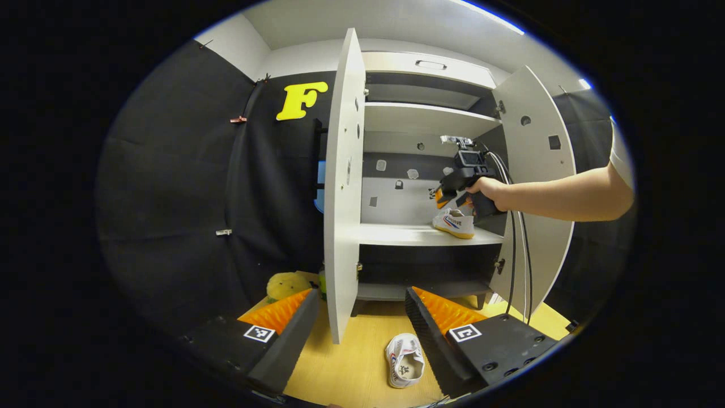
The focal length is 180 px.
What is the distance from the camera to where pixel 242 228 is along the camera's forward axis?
836 mm

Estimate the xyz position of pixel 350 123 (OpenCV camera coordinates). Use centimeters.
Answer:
(-2.1, -16.2, 28.4)

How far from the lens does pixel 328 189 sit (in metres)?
0.23

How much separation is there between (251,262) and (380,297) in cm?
79.4

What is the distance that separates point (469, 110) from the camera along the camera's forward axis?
630 mm

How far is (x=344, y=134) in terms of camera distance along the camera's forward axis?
0.25 m

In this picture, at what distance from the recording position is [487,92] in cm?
42.3

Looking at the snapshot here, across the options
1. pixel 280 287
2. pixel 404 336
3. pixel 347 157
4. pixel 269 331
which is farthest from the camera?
pixel 280 287

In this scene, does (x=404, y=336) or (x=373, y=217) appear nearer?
(x=404, y=336)

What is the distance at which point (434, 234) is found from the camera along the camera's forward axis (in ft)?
1.76

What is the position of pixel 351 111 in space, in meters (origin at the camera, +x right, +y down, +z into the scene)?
(-0.020, -0.195, 0.289)

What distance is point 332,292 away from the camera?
231mm

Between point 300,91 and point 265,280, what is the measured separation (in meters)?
1.28

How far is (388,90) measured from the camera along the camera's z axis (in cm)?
60.1

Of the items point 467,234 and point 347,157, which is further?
point 467,234

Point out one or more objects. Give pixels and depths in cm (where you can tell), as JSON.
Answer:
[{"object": "shoe cabinet", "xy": [430, 170], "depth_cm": 72.5}, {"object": "wooden floor", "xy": [351, 368]}, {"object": "yellow plush toy", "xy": [285, 284], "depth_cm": 52.5}]

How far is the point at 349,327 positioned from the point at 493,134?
900 millimetres

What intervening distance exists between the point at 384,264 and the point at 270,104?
1155 mm
